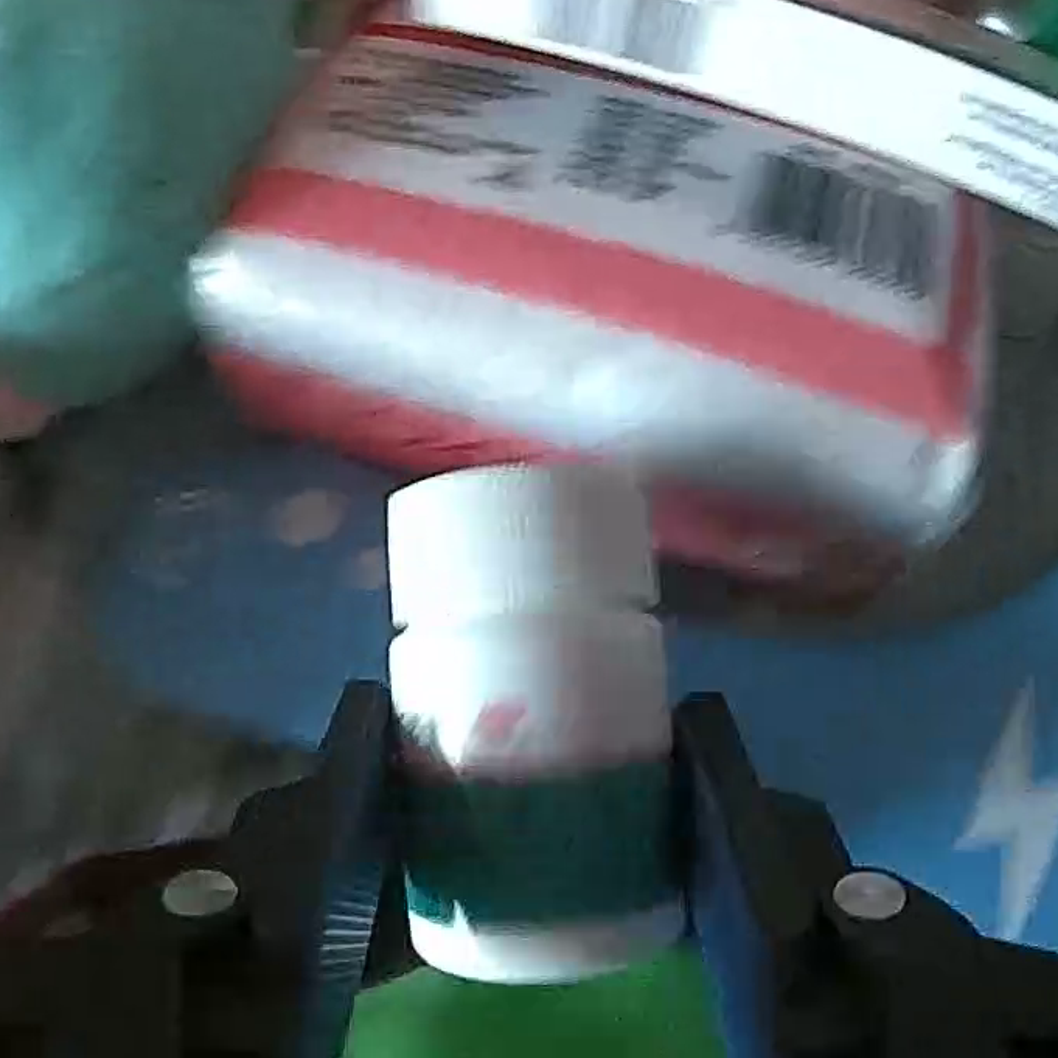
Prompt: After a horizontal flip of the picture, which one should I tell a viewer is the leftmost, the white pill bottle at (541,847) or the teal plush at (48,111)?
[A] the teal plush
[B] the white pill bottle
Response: [B] the white pill bottle

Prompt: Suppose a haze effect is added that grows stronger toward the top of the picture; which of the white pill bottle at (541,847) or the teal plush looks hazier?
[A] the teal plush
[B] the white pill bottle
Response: [A] the teal plush

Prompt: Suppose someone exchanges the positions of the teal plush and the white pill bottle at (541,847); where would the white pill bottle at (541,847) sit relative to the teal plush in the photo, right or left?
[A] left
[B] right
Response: [A] left

